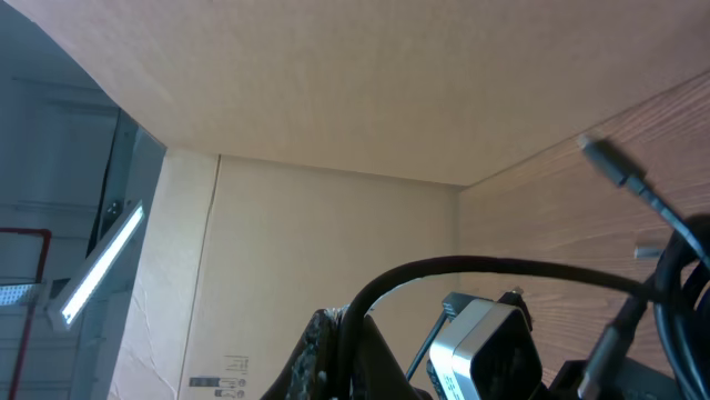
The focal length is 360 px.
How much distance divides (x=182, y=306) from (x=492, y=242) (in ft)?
2.429

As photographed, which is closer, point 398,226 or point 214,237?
point 214,237

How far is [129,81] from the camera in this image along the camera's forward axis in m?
0.536

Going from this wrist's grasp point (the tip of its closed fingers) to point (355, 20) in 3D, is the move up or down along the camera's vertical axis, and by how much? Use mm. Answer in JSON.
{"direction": "up", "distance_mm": 213}

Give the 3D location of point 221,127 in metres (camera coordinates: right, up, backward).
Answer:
(-0.249, 0.135, -0.686)

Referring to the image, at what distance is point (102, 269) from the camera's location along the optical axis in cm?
285.5

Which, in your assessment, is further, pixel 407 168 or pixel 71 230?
pixel 71 230

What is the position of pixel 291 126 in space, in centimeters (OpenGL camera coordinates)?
(-10.9, 12.8, -64.6)

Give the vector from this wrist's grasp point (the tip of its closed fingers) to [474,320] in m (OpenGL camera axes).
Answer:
(0.055, -0.020, -0.067)

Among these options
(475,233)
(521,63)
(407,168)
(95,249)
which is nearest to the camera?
(521,63)

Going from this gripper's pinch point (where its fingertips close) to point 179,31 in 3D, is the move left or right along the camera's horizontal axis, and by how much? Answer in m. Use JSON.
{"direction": "left", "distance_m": 0.197}

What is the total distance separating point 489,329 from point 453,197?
35.03 inches

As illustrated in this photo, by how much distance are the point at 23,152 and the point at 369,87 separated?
391.0cm

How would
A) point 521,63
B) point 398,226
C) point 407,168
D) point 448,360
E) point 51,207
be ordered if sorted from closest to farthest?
point 448,360
point 521,63
point 407,168
point 398,226
point 51,207

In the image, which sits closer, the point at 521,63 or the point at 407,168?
the point at 521,63

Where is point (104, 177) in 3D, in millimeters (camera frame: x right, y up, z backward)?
(-2258, 189, -3262)

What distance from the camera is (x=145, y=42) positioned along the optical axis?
1.418 ft

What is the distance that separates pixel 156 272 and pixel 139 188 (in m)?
3.209

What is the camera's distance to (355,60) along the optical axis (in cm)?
43.0

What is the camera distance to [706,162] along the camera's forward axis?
0.388 meters

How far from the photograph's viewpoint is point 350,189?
976 mm

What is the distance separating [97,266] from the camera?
2815 millimetres

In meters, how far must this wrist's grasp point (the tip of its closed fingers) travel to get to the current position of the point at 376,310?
0.860

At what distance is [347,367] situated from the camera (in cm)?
7.1

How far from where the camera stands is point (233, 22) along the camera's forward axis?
1.252 ft

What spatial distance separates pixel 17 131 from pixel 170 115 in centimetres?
361.8

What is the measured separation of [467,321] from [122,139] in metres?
4.055
